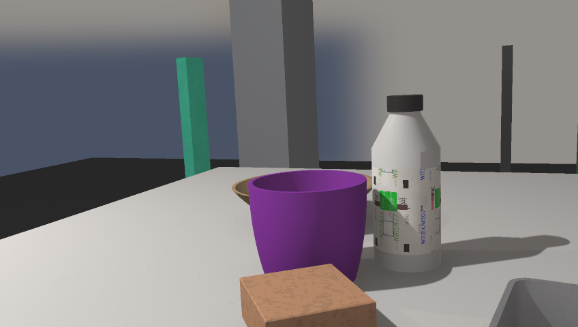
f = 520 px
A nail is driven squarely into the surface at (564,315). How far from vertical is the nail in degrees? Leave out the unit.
90

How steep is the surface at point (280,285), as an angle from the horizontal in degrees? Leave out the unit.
0

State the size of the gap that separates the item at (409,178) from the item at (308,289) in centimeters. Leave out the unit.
7.8

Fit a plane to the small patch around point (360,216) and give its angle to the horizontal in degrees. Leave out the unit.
85

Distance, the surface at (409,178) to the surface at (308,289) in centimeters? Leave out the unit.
14.0

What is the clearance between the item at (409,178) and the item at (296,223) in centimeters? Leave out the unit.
1.3

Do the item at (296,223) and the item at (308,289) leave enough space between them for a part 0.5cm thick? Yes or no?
yes

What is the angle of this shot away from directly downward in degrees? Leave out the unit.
81

